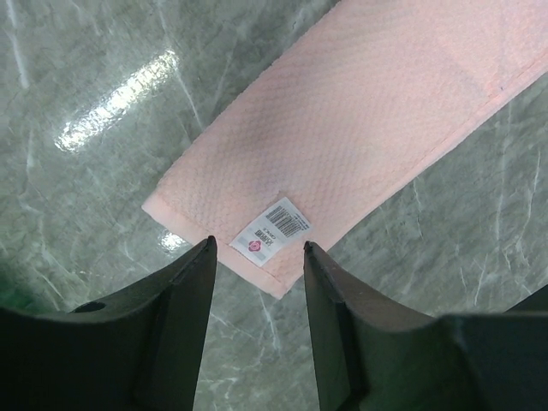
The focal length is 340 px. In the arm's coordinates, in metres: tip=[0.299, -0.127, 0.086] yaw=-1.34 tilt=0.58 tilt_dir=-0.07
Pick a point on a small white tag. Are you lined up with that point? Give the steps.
Small white tag: pixel (282, 224)
Going straight down, the gripper lands at: (244, 201)
Gap right in the picture ≈ 0.025 m
Gap up in the picture ≈ -0.017 m
Picture right, in the arm's axes = (cos(yaw), sin(yaw)) = (cos(-1.34), sin(-1.34)) = (0.229, -0.973)
Picture up, in the arm's axes = (-sin(yaw), cos(yaw)) = (0.973, 0.229)
Move = gap right · picture right + gap up · picture up = 0.025 · (0.229, -0.973) + (-0.017) · (0.973, 0.229) = (-0.011, -0.028) m
Goal = tip + move = (0.299, -0.127) + (-0.011, -0.028) = (0.288, -0.155) m
Distance to move = √((-0.011)² + (-0.028)²) = 0.030 m
Lined up (within 0.02 m)? 0.030 ≥ 0.02, so no
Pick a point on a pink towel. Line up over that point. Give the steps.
Pink towel: pixel (390, 80)
Going straight down, the gripper lands at: (244, 201)
Gap right in the picture ≈ 0.089 m
Gap up in the picture ≈ 0.073 m
Picture right, in the arm's axes = (cos(yaw), sin(yaw)) = (cos(-1.34), sin(-1.34)) = (0.229, -0.973)
Picture up, in the arm's axes = (-sin(yaw), cos(yaw)) = (0.973, 0.229)
Move = gap right · picture right + gap up · picture up = 0.089 · (0.229, -0.973) + 0.073 · (0.973, 0.229) = (0.091, -0.070) m
Goal = tip + move = (0.299, -0.127) + (0.091, -0.070) = (0.390, -0.197) m
Distance to move = √(0.091² + (-0.070)²) = 0.115 m
Lined up before the move (within 0.02 m)? 0.115 ≥ 0.02, so no
